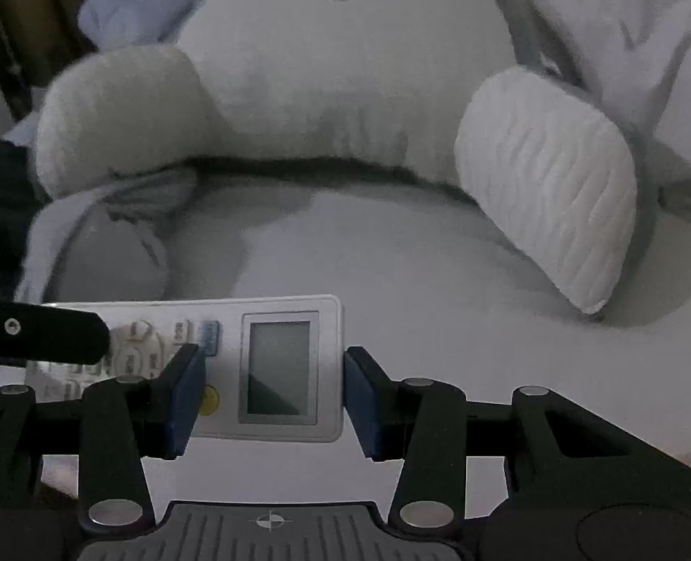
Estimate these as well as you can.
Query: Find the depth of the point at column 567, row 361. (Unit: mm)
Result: 504 mm
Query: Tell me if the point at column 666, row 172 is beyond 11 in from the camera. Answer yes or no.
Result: yes
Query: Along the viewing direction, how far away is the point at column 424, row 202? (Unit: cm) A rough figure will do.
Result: 67 cm
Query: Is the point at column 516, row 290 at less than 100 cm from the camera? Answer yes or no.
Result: yes
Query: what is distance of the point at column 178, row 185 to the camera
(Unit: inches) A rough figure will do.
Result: 26 in
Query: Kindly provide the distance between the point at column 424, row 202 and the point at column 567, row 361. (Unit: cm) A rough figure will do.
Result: 28 cm
